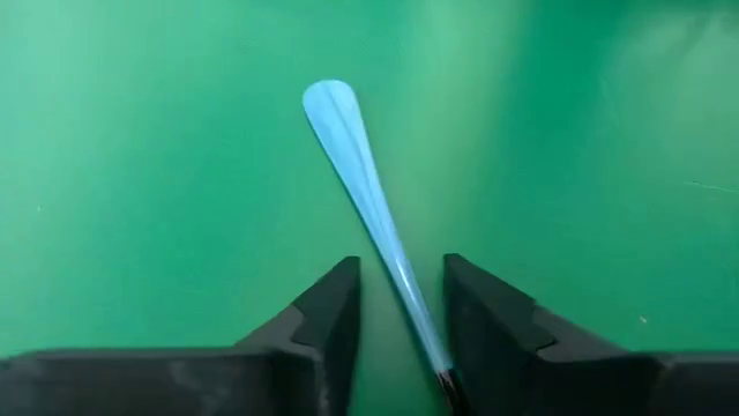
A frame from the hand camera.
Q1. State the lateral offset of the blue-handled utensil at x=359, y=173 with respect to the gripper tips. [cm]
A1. 1.4 cm left

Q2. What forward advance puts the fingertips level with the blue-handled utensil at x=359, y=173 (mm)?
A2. 11 mm

